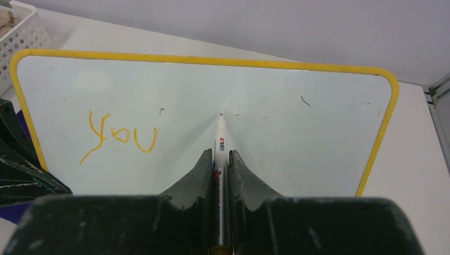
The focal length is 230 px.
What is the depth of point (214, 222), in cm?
9.1
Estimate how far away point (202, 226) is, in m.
0.07
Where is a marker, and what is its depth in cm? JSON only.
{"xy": [221, 241], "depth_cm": 8.2}
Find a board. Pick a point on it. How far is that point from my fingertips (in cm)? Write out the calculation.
Where the fingertips would meet: pixel (221, 154), depth ≈ 15.0 cm
Board: pixel (122, 110), depth ≈ 21.9 cm
Ahead = object depth − fingertip depth = 21.9 − 15.0 = 6.9 cm
Right of the fingertips ≈ -9.5 cm
Down from the fingertips ≈ -3.4 cm
Distance = √(ahead² + right² + down²) = √(6.9² + (-9.5)² + (-3.4)²) = 12.2 cm
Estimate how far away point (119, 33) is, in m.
0.57
